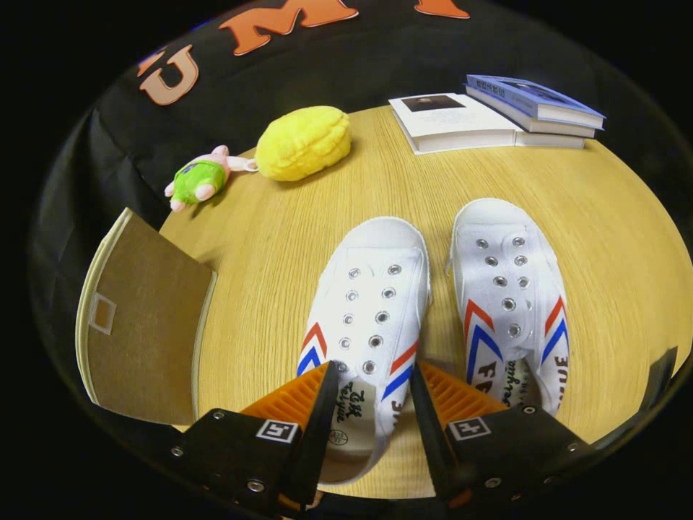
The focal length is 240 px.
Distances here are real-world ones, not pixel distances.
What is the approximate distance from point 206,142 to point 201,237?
1.897 ft

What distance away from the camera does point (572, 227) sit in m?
0.16

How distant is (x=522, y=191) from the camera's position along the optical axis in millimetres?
206

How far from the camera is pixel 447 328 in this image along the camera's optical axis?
0.552 ft

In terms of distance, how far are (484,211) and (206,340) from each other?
351 mm

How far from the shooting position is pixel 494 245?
13.7 cm

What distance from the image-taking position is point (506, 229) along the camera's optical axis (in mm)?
138

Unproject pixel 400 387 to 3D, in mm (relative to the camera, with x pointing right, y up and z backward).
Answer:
(29, -84, -115)

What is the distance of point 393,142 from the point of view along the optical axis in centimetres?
34.1

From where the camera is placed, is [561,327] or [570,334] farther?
[570,334]

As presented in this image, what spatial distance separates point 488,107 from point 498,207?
13.07 inches

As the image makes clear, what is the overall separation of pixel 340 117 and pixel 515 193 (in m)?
0.27

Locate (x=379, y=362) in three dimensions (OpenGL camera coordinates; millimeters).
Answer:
(18, -68, -126)

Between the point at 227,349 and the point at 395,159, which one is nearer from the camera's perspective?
the point at 227,349

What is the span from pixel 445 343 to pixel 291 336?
0.470 ft

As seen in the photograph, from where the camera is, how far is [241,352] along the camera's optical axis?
230 mm

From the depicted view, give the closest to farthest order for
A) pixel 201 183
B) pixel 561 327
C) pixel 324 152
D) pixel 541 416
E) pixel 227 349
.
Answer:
pixel 541 416
pixel 561 327
pixel 227 349
pixel 324 152
pixel 201 183

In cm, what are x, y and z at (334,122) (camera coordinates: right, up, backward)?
(-2.4, 22.7, -28.7)

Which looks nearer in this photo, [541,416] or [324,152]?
[541,416]

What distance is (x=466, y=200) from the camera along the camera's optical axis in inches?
9.00

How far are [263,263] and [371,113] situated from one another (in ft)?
1.51

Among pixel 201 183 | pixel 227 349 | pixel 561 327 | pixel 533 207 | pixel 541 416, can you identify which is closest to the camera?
pixel 541 416

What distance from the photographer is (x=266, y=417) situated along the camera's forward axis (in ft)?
0.25
